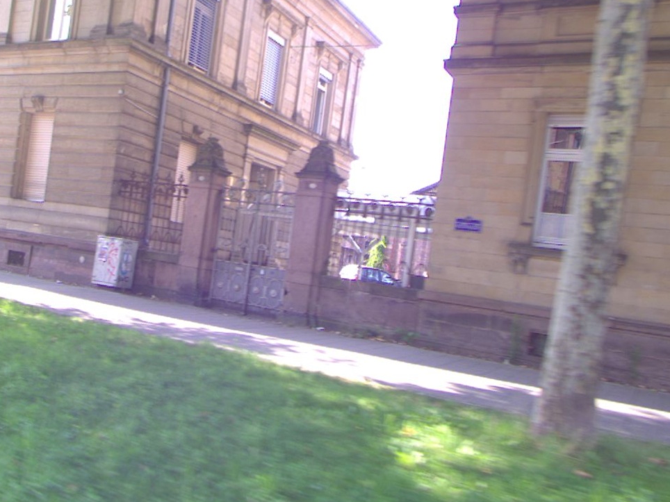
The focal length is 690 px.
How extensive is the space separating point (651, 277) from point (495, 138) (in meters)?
3.11

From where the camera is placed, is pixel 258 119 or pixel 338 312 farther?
pixel 258 119

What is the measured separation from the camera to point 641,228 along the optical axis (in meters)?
10.7

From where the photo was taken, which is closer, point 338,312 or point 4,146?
point 338,312

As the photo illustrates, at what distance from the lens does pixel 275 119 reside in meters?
20.9

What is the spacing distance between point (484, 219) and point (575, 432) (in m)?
6.25

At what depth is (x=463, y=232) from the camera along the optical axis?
11.8 meters

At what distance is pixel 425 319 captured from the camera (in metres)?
11.9

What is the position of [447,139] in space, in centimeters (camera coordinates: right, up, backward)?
(187, 181, -1194)

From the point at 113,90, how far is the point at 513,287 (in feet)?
31.6

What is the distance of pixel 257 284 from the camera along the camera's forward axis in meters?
13.5

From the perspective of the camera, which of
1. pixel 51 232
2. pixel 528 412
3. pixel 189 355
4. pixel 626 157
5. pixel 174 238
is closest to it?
pixel 626 157

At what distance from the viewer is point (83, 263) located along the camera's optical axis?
15093mm

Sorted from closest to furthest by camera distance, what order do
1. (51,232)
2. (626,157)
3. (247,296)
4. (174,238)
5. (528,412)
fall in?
(626,157), (528,412), (247,296), (51,232), (174,238)

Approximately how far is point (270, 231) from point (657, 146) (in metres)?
12.8

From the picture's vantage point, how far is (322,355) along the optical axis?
903cm

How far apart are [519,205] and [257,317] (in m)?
5.21

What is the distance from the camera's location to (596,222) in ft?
18.8

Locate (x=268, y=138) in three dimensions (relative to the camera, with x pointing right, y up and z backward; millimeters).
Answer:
(-2022, 3246, -20513)

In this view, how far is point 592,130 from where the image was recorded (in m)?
5.82

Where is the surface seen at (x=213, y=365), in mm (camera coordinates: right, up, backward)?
(-1315, -1179, -7217)

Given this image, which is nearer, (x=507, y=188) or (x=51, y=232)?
(x=507, y=188)

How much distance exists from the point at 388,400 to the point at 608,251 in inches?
91.0
